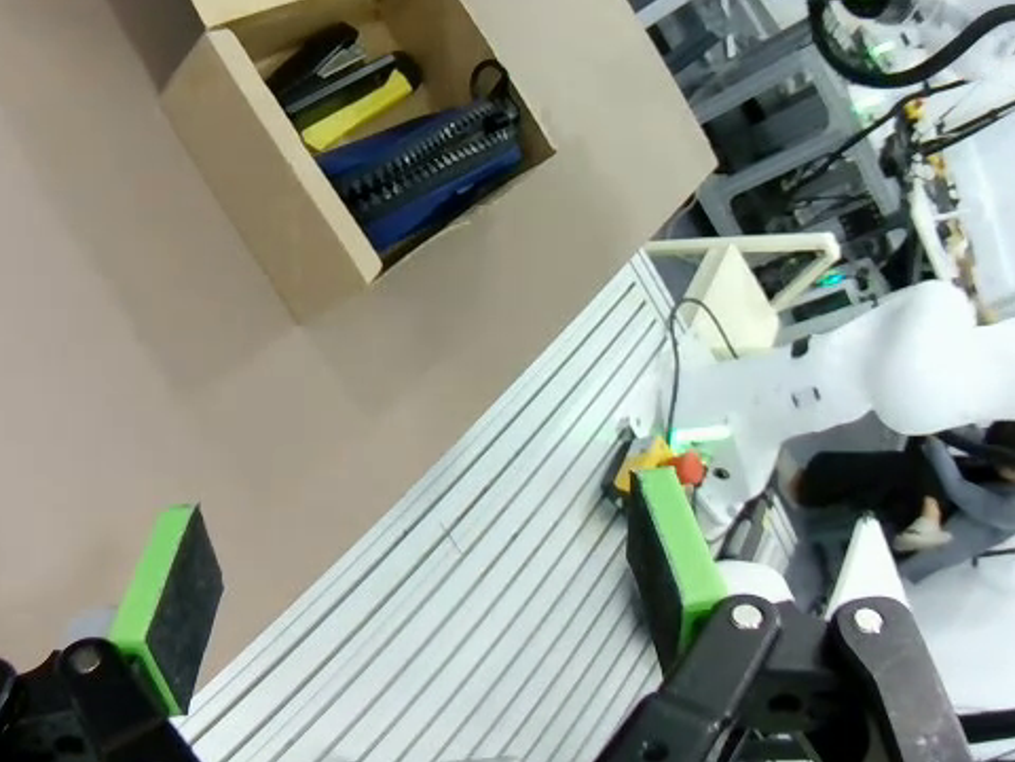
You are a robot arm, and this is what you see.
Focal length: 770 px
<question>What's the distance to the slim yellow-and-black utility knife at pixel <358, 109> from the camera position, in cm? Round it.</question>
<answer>58</answer>
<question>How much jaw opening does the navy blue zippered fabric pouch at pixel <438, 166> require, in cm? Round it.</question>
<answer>7</answer>
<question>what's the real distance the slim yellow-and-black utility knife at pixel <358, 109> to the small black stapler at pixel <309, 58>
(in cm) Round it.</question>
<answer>6</answer>
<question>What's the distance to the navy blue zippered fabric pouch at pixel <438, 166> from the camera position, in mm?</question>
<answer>496</answer>
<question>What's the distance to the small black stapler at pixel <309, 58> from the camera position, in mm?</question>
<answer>561</answer>
